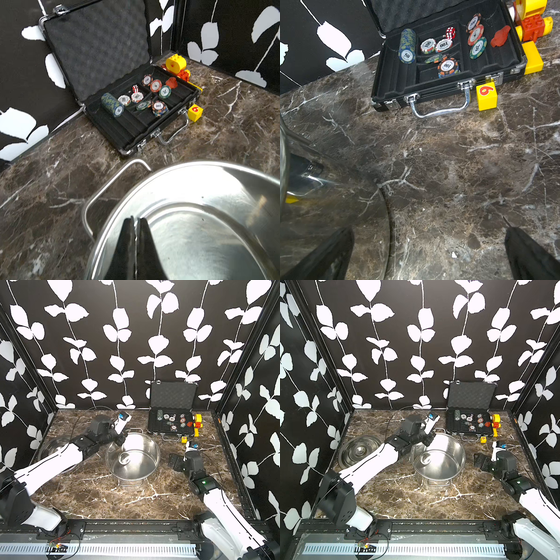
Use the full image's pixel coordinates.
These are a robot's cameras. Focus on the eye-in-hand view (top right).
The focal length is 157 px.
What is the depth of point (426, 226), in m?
0.22
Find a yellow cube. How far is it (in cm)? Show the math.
Location: (486, 95)
Edges: (477, 98), (497, 94)
Apparent size = sqrt((497 - 477)^2 + (98 - 94)^2) = 20 px
Real size: about 3.0 cm
Depth = focal length * real size / apparent size = 157 * 3.0 / 20 = 23.6 cm
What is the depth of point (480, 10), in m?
0.33
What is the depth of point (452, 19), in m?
0.35
